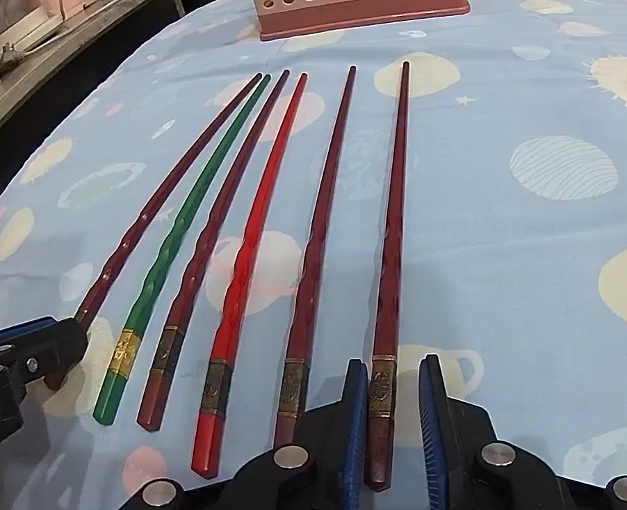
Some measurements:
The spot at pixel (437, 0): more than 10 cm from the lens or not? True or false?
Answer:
True.
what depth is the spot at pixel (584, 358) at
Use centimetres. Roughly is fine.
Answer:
11 cm.
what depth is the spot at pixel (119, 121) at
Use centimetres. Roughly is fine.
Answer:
That's 33 cm.
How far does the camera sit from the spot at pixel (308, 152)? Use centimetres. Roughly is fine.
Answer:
About 21 cm.
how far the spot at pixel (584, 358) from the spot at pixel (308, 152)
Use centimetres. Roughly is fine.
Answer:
roughly 16 cm
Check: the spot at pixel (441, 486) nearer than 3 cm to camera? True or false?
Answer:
False.
